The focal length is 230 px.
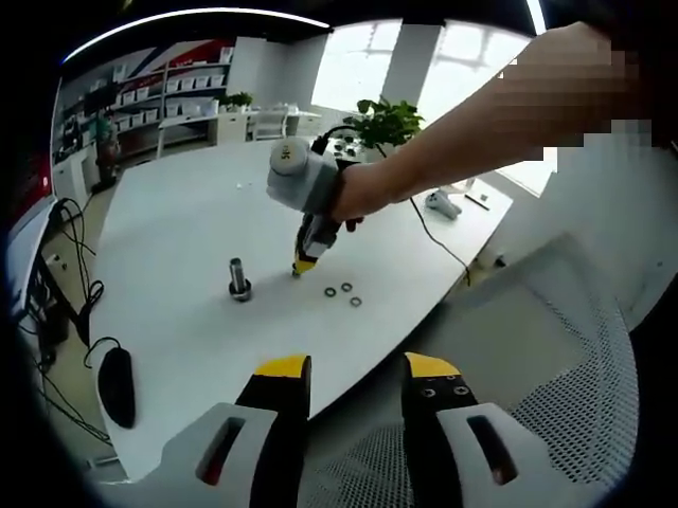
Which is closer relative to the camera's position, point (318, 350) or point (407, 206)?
point (318, 350)

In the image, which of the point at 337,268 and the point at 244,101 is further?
the point at 244,101

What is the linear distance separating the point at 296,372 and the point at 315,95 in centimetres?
485.4

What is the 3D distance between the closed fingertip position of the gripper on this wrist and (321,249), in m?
0.171

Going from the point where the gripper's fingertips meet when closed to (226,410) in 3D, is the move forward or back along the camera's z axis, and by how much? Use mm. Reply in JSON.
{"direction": "back", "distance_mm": 70}

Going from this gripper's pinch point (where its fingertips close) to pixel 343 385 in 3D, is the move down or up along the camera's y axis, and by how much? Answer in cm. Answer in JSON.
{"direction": "down", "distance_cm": 11.2}

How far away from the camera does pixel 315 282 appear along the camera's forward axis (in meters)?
0.374

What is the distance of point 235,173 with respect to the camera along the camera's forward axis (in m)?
0.666

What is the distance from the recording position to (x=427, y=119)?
2.444 metres

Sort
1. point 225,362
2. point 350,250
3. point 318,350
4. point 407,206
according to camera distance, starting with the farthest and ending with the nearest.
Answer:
point 407,206
point 350,250
point 318,350
point 225,362

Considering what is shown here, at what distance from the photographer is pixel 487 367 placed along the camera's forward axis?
21.0 cm

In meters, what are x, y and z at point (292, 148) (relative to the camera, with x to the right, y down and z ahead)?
(-0.057, -0.104, 0.193)

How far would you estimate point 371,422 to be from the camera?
212mm

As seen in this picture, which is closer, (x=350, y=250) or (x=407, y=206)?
(x=350, y=250)

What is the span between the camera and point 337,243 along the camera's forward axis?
1.547 ft

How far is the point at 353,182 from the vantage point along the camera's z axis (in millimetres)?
229

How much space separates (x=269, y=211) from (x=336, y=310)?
0.319 meters

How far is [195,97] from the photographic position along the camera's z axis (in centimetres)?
272.3

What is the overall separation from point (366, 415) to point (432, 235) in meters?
0.510

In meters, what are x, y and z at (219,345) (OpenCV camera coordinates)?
(-0.175, 0.119, 0.241)

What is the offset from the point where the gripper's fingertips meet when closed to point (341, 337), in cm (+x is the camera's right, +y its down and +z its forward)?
(-1.2, 6.5, 17.8)

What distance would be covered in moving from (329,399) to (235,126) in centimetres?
418.7

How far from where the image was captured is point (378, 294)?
384 mm

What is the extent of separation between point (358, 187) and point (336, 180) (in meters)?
0.026

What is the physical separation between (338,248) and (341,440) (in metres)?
0.355

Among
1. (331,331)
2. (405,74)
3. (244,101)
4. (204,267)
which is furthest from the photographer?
(244,101)

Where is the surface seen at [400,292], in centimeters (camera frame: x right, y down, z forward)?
(9.0, 6.8, 40.0)
